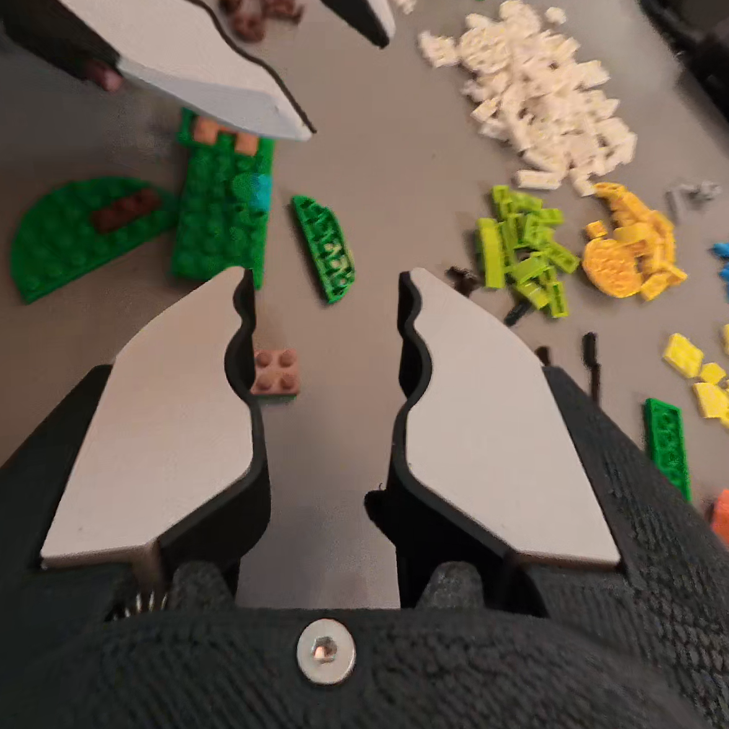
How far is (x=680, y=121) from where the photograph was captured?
0.33 meters

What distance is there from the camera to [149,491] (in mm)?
71

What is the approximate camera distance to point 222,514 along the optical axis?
7.0 cm

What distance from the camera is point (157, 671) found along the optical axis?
0.168 ft

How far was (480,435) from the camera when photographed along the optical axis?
8.2 cm

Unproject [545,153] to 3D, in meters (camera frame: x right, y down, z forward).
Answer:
(0.094, -0.113, 0.259)

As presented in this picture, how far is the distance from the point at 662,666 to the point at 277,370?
131 millimetres

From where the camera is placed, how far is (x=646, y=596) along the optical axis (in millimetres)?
65

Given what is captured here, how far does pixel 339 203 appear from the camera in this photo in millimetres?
209

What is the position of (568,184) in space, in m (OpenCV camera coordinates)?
(0.108, -0.098, 0.267)

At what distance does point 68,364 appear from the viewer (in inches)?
5.99

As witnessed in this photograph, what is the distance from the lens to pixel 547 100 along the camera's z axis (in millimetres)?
260

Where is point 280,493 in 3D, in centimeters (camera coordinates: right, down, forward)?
(-2.8, 4.1, 16.6)
